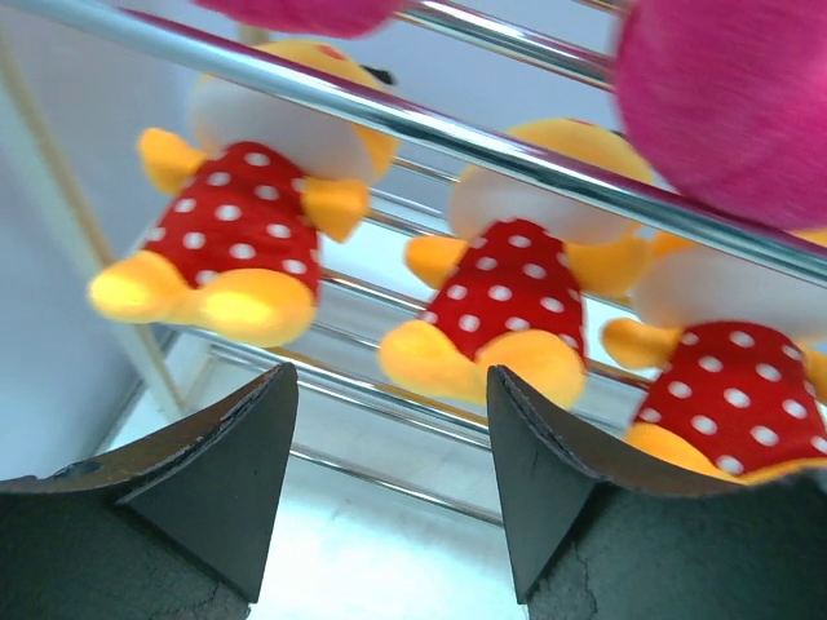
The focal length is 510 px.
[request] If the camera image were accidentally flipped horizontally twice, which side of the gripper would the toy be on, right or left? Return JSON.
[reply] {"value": "left"}
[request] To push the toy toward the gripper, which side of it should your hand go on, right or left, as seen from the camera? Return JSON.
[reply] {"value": "left"}
